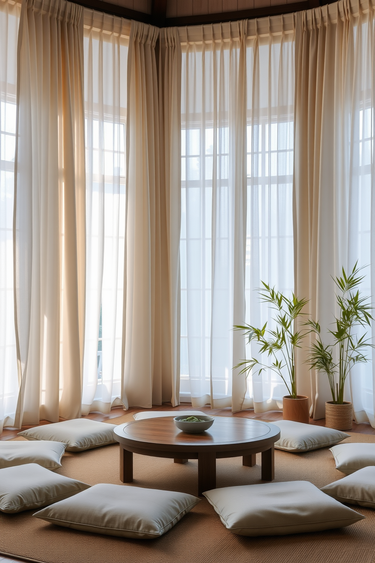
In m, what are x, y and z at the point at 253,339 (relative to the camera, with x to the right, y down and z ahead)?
(0.61, 0.54, 4.80)

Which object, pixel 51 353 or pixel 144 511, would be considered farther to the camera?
pixel 51 353

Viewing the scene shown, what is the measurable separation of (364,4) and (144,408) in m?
4.11

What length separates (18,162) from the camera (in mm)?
4188

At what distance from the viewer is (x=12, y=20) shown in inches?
167

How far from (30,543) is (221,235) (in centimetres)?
337

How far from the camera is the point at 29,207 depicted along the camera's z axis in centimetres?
422

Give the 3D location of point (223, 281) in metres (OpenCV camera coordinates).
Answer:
(0.35, 0.00, 4.97)

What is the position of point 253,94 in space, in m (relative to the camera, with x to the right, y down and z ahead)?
(0.63, -1.77, 4.88)

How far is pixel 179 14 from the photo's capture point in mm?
5285

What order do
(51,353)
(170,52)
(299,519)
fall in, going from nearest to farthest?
(299,519), (51,353), (170,52)

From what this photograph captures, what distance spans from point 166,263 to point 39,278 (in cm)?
139

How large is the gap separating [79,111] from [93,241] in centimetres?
117

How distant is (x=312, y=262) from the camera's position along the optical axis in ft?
15.2

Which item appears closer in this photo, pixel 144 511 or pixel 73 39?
pixel 144 511

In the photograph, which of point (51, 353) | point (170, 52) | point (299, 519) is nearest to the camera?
point (299, 519)

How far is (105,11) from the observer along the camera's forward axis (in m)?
4.92

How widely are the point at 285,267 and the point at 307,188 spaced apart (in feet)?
2.47

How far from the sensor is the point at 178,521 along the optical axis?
2.33 m

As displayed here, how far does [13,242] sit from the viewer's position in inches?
162

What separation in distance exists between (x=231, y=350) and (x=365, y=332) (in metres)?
1.25

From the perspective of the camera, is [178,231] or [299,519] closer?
[299,519]

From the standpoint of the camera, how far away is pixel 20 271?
4.17 m
